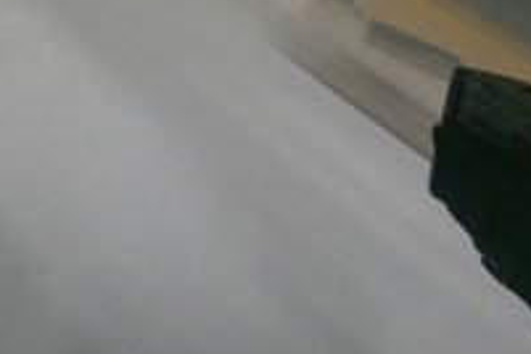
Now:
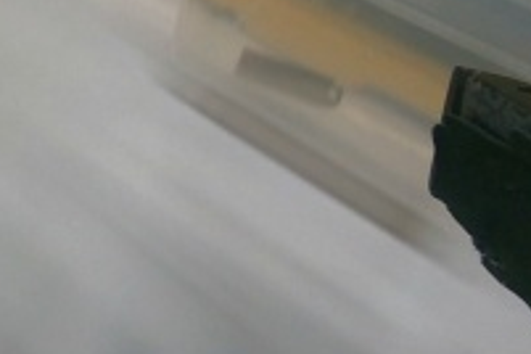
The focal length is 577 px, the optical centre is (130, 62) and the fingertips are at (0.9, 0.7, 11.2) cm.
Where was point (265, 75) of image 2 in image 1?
[392, 46]
